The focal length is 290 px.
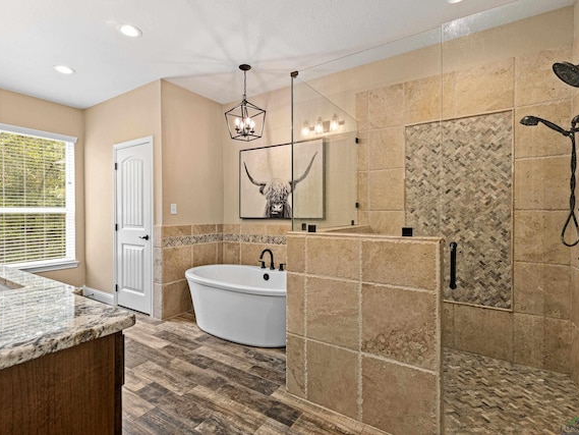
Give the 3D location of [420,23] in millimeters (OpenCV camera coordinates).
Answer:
(1030, -1523, 2349)

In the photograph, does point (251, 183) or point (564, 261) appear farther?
point (251, 183)

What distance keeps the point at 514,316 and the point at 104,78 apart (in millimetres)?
4312

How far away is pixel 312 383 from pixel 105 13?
294cm

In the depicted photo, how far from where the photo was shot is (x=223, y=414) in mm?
1734

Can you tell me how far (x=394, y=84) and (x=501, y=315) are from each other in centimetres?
180

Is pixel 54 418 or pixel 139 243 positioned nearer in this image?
pixel 54 418

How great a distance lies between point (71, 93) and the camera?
3505 millimetres

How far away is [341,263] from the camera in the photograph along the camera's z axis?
5.63ft

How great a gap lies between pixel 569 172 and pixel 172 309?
3607mm

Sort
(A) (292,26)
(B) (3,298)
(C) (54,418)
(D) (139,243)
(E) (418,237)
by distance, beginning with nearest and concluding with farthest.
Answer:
1. (C) (54,418)
2. (B) (3,298)
3. (E) (418,237)
4. (A) (292,26)
5. (D) (139,243)

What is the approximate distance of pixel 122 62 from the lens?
2.82 m

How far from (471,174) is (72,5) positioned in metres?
3.00

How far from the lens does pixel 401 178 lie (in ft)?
7.52

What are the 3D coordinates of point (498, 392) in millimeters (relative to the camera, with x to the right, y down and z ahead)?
(1285, 1081, 1857)

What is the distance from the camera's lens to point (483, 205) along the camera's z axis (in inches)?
79.9

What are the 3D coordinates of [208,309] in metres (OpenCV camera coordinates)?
(-0.79, 0.89, 2.83)

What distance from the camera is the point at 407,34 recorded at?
2483 millimetres

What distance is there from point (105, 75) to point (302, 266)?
3007mm

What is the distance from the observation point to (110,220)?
12.3ft

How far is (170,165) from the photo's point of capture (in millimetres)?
3269

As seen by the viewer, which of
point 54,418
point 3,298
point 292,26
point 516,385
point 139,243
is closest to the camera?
point 54,418

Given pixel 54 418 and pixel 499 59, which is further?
pixel 499 59
